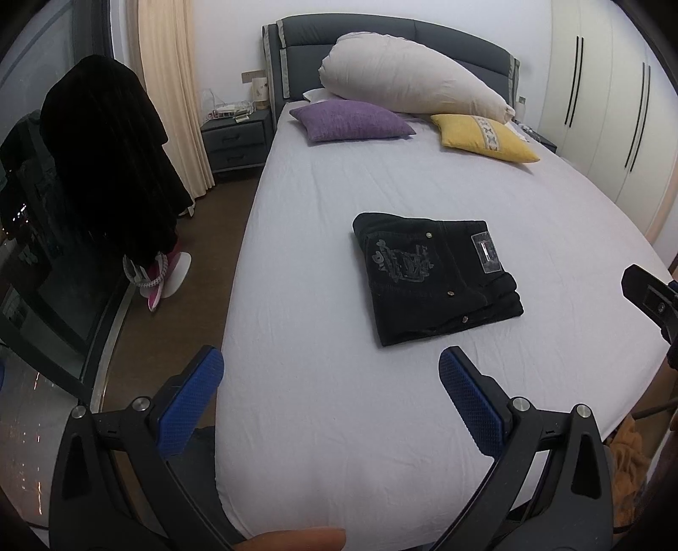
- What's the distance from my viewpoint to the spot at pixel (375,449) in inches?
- 8.1in
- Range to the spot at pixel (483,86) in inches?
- 38.6in
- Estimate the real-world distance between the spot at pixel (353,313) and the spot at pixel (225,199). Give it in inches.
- 65.9in
